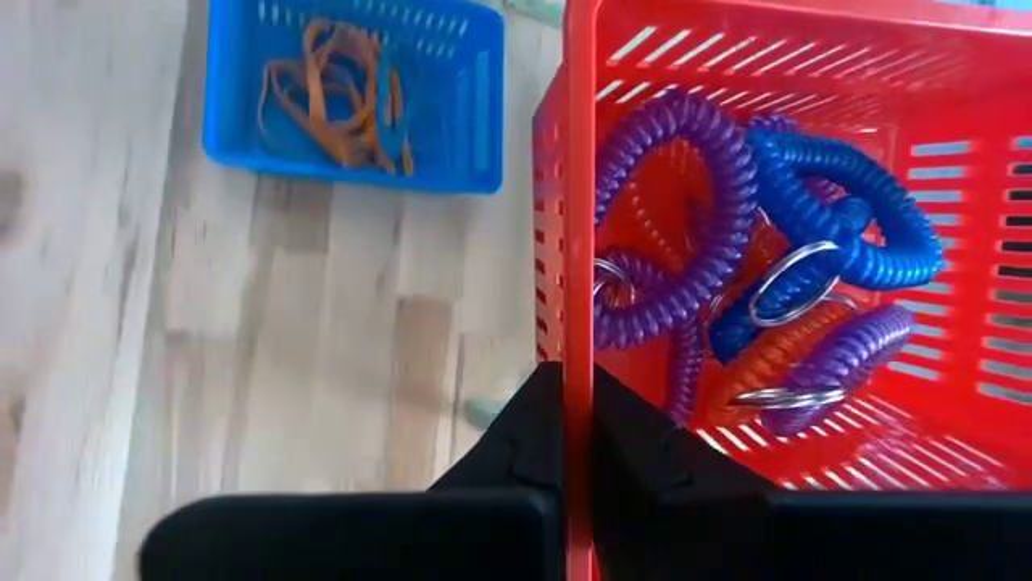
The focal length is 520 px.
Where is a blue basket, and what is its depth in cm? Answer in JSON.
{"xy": [442, 34], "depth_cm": 32.5}
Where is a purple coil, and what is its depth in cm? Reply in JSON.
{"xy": [861, 346], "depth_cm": 16.0}
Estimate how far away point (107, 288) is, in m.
0.270
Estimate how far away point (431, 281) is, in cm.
34.5
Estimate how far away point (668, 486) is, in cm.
5.8
